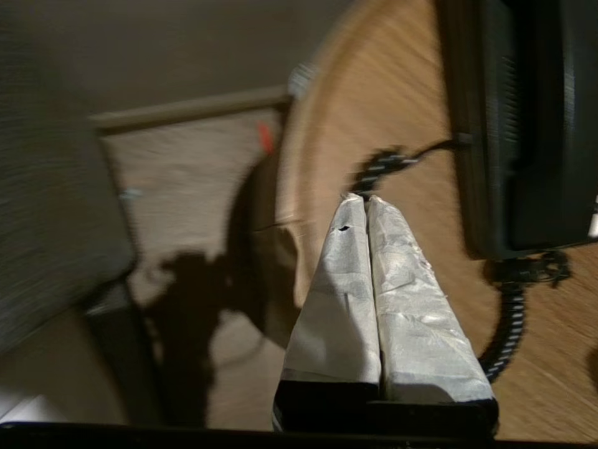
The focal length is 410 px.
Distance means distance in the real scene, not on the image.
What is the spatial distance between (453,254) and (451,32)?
154mm

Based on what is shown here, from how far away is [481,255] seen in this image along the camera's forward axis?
267 mm

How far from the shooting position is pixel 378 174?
0.265 m

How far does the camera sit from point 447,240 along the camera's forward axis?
27.8cm

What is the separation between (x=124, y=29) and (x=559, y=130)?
422 millimetres

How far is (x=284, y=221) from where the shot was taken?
0.833 feet

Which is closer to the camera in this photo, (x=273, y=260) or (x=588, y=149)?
(x=588, y=149)

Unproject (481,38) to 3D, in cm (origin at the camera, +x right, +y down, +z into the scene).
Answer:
(11.2, -11.4, 23.9)

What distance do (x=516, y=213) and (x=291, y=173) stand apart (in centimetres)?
14.5

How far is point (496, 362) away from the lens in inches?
10.83

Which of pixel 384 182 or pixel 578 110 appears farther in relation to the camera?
pixel 384 182

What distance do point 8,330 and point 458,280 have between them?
0.924ft

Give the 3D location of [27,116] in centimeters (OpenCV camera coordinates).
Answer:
(-20.3, -8.1, 31.6)

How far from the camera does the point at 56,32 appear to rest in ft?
1.344

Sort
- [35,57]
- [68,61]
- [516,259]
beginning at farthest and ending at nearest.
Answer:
1. [68,61]
2. [35,57]
3. [516,259]

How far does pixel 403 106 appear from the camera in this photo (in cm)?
28.1

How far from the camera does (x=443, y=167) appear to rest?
0.281 meters

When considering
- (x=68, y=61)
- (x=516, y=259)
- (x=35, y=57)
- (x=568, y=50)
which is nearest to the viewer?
(x=568, y=50)

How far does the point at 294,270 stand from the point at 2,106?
22.4cm

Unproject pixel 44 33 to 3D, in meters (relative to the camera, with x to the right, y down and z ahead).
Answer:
(-0.246, -0.185, 0.407)

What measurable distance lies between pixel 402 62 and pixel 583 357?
0.272 meters

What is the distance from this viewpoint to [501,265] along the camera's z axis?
274mm

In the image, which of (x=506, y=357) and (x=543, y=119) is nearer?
(x=543, y=119)
